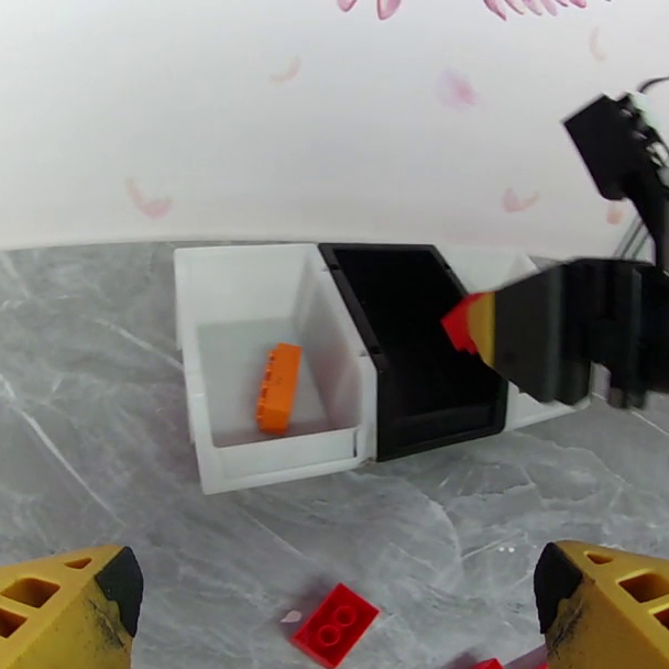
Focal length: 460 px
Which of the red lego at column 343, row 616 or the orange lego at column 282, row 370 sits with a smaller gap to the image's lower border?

The red lego.

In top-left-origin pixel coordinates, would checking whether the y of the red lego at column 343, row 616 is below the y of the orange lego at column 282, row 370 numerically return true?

No.

